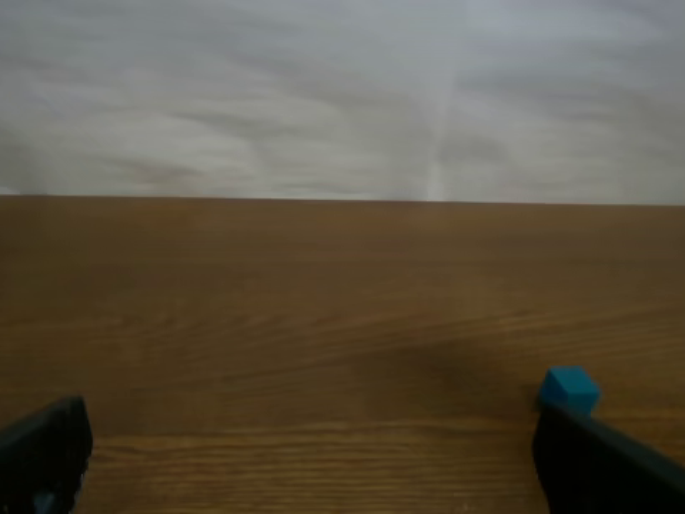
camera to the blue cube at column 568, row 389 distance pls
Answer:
Roughly 33.3 cm.
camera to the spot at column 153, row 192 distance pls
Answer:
Roughly 59.2 cm.
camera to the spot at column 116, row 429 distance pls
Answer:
Roughly 28.2 cm.
